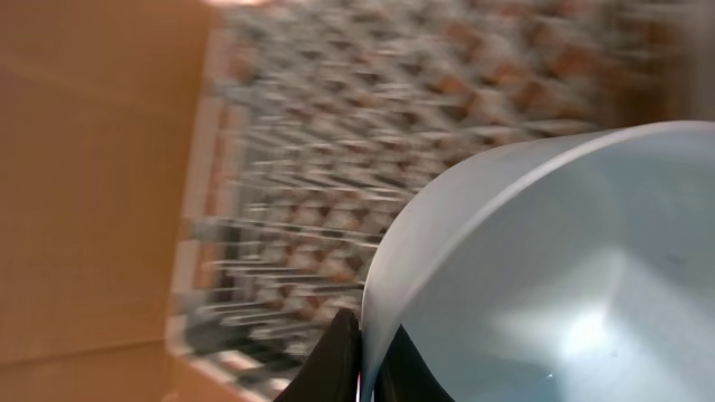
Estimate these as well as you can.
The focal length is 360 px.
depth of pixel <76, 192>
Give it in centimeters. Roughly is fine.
51 centimeters
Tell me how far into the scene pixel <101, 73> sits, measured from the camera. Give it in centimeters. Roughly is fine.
53 centimeters
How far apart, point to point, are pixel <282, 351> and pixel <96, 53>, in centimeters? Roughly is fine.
50 centimeters
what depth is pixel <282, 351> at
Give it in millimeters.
438 millimeters
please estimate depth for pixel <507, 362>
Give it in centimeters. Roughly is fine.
13 centimeters
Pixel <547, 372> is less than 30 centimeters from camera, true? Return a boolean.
true
